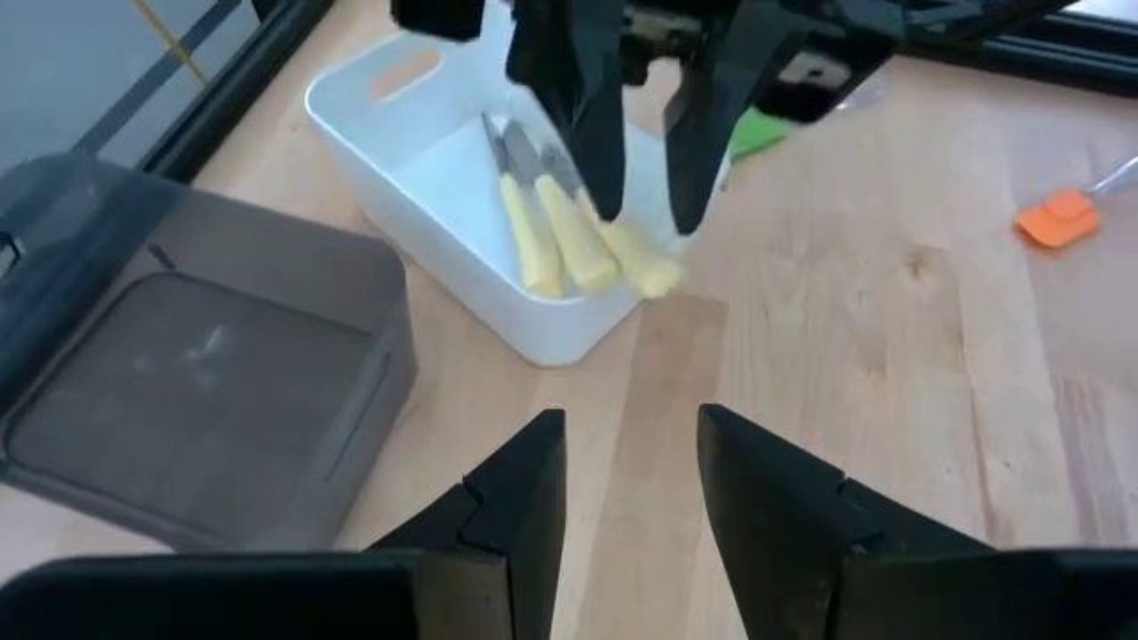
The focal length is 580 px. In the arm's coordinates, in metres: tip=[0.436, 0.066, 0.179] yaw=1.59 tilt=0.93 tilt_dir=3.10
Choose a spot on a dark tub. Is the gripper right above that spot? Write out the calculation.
Dark tub: at (196, 409)
Going straight down, the gripper lands at: (570, 585)
Error right in the image ~ -0.189 m
Error up in the image ~ 0.080 m
Image right, in the arm's axes = (cos(yaw), sin(yaw)) = (cos(1.59), sin(1.59)) = (-0.019, 1.000)
Image up, in the arm's axes = (-sin(yaw), cos(yaw)) = (-1.000, -0.019)
Move = error right * image right + error up * image up = -0.189 * (-0.019, 1.000) + 0.080 * (-1.000, -0.019) = (-0.076, -0.191) m
Goal = tip + move = (0.436, 0.066) + (-0.076, -0.191) = (0.360, -0.125) m
Length of the move = sqrt((-0.076)**2 + (-0.191)**2) = 0.206 m
Lined up (within 0.02 m)? 0.206 >= 0.02, so no
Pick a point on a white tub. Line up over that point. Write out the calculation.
White tub: at (466, 267)
Going straight down, the gripper lands at: (570, 585)
Error right in the image ~ -0.053 m
Error up in the image ~ 0.131 m
Image right, in the arm's axes = (cos(yaw), sin(yaw)) = (cos(1.59), sin(1.59)) = (-0.019, 1.000)
Image up, in the arm's axes = (-sin(yaw), cos(yaw)) = (-1.000, -0.019)
Move = error right * image right + error up * image up = -0.053 * (-0.019, 1.000) + 0.131 * (-1.000, -0.019) = (-0.130, -0.055) m
Goal = tip + move = (0.436, 0.066) + (-0.130, -0.055) = (0.306, 0.011) m
Length of the move = sqrt((-0.130)**2 + (-0.055)**2) = 0.141 m
Lined up before the move (within 0.02 m)? 0.141 >= 0.02, so no
